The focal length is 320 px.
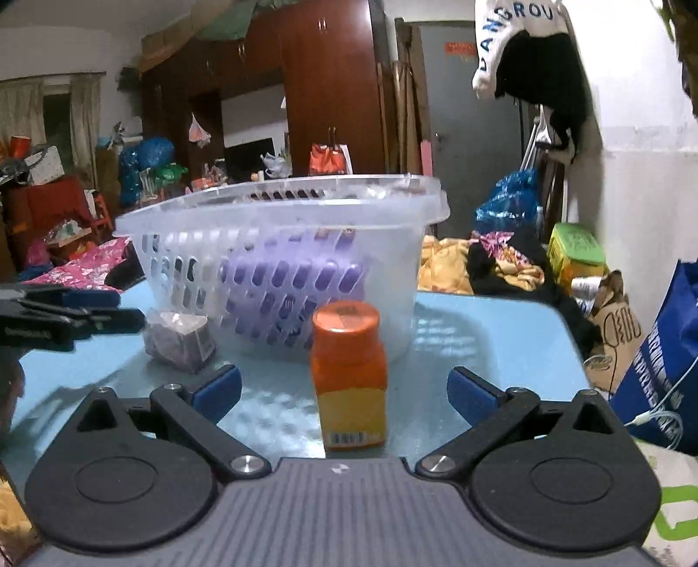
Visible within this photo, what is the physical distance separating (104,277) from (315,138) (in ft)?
5.977

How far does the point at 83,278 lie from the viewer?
1.167m

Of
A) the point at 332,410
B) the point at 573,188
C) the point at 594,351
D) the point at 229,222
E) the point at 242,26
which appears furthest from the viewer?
the point at 242,26

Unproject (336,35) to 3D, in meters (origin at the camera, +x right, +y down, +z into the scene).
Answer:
(-0.077, -1.941, 1.902)

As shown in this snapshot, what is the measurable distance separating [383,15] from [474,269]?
251.3 cm

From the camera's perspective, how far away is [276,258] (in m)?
0.218

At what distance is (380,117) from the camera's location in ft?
6.903

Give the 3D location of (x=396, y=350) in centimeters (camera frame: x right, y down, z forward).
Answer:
(3.8, 4.4, 24.1)

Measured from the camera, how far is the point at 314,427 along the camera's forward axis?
0.627 ft

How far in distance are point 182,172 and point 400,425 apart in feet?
10.704

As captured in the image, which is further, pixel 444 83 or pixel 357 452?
pixel 444 83

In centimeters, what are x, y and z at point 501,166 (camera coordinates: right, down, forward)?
(122.1, -99.2, 222.6)

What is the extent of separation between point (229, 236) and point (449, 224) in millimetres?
2532

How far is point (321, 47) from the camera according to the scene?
197.7 centimetres

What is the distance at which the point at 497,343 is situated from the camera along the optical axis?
256 millimetres

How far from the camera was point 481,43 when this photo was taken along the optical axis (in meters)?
0.835

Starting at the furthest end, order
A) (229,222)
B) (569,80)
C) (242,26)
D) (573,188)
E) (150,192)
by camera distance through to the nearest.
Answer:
(150,192) → (242,26) → (573,188) → (569,80) → (229,222)

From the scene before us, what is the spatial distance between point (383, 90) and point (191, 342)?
2.433 meters

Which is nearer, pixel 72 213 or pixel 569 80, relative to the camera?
pixel 569 80

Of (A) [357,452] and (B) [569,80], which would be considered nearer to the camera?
(A) [357,452]

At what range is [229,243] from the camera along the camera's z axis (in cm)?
21.9

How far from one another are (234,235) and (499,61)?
1.131 m

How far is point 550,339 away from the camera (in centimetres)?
25.1
